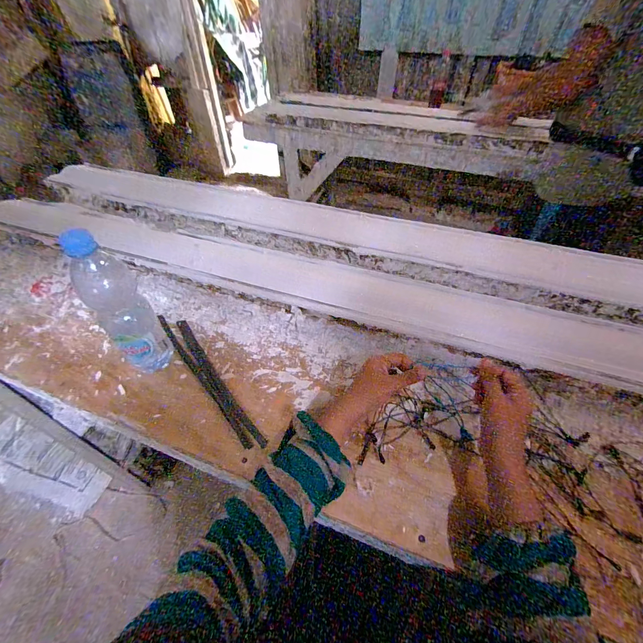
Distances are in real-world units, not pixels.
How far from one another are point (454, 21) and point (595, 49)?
4.401 feet

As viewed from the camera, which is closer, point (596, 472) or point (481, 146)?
point (596, 472)

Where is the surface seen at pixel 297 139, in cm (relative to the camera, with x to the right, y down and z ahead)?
(-11.4, -85.5, 147.2)

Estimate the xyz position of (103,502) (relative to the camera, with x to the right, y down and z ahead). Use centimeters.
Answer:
(-78.5, 65.3, 112.8)

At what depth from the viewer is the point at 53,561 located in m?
1.04

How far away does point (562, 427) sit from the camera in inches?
17.55

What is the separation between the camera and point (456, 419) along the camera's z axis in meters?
0.45

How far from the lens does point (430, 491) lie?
1.290ft

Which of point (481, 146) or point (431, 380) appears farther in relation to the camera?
point (481, 146)

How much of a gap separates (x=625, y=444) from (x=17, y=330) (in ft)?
3.28

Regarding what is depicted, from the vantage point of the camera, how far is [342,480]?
377 millimetres

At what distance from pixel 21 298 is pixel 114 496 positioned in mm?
862

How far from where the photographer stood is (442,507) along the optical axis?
38.0 cm

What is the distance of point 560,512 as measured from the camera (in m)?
0.37

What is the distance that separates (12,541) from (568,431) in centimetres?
164.3

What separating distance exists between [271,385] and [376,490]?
211mm

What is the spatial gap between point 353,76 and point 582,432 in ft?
7.73

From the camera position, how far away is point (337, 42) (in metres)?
2.06

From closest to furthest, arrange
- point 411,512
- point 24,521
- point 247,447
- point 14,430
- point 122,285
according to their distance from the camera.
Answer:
point 411,512 < point 247,447 < point 122,285 < point 24,521 < point 14,430

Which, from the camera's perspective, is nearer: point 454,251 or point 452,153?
point 454,251

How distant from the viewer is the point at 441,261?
630 millimetres

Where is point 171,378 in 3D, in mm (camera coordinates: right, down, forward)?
(-242, 92, 506)

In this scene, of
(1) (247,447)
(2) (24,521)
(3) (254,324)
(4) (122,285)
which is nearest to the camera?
(1) (247,447)
